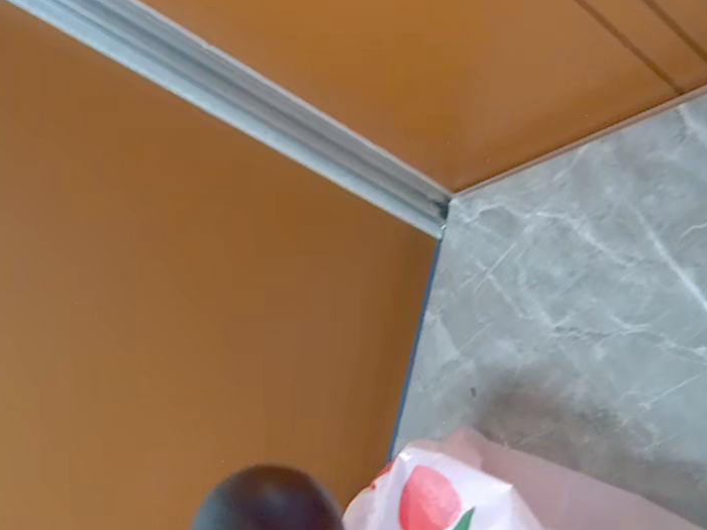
Is the gap between the camera and the point at (168, 285) smaller than 30 cm?
(A) Yes (B) No
B

In terms of distance from the camera, by what margin does the point at (228, 334) exceed the point at (696, 219)?
(A) 138 cm (B) 22 cm (C) 41 cm (D) 75 cm
B

How far would I have to move to get from the point at (212, 327) to the point at (228, 334) in a straight line? Round it.
2 cm

Tell me the distance between the point at (74, 26) and the point at (529, 80).
(A) 45 cm (B) 15 cm (C) 21 cm (D) 31 cm
A

